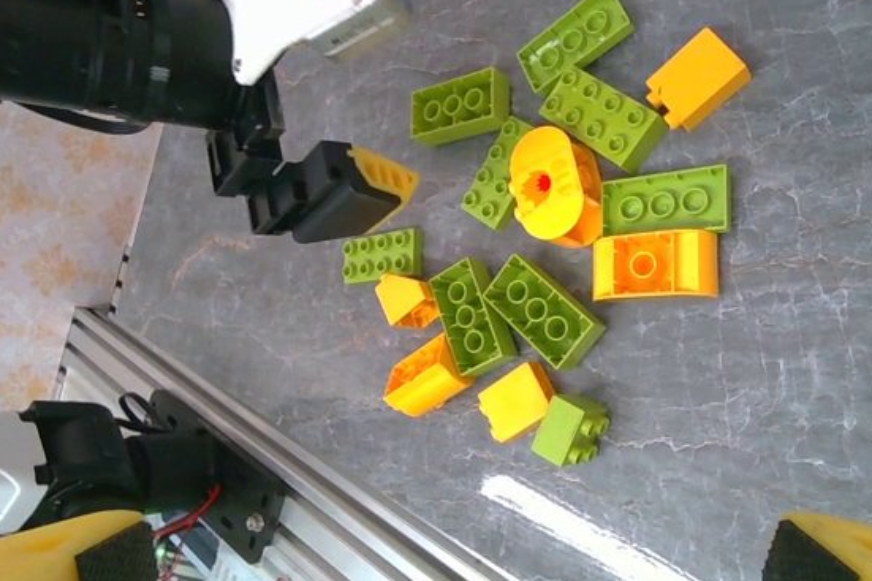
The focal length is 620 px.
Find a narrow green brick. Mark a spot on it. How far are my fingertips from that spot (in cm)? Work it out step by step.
Where the fingertips would meet: at (459, 539), depth ≈ 9.3 cm
Narrow green brick: at (603, 117), depth ≈ 32.8 cm
Ahead = object depth − fingertip depth = 32.8 − 9.3 = 23.5 cm
Right of the fingertips ≈ 7.7 cm
Down from the fingertips ≈ -13.5 cm
Straight-line distance = √(ahead² + right² + down²) = √(23.5² + 7.7² + (-13.5)²) = 28.2 cm
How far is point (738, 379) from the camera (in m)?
0.29
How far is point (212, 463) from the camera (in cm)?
49.9
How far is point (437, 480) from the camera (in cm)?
38.9
